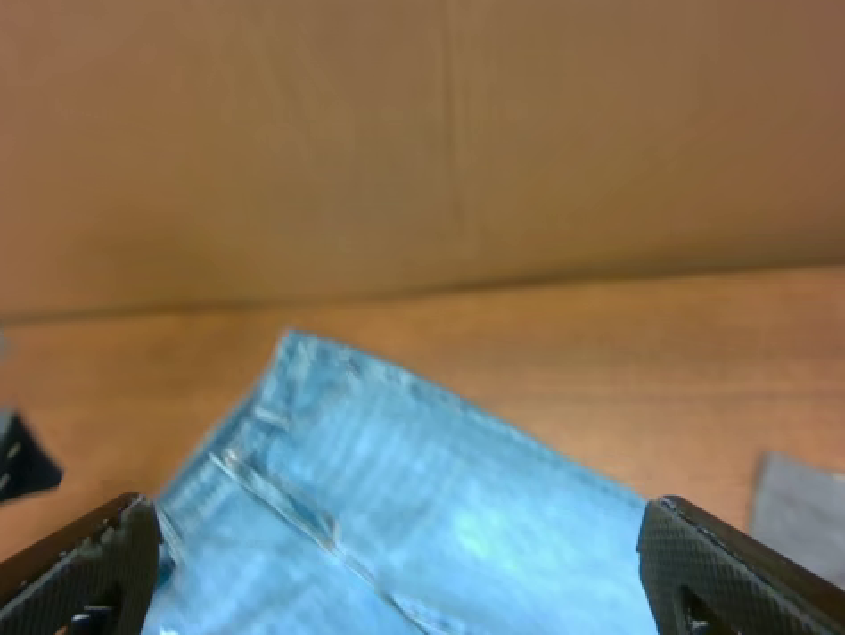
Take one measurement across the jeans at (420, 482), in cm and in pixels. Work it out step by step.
True span ~ 49.8 cm
Edges: (171, 484), (611, 482)
Apparent span = sqrt((611 - 171)**2 + (484 - 482)**2) = 440 px
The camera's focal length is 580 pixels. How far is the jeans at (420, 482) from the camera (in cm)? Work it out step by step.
Depth = focal length * true span / apparent span = 580 * 49.8 / 440 = 65.6 cm
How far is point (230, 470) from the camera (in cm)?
68.3
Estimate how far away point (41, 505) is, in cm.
70.5
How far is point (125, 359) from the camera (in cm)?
82.3
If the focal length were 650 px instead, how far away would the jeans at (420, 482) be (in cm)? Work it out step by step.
Depth = focal length * true span / apparent span = 650 * 49.8 / 440 = 73.6 cm
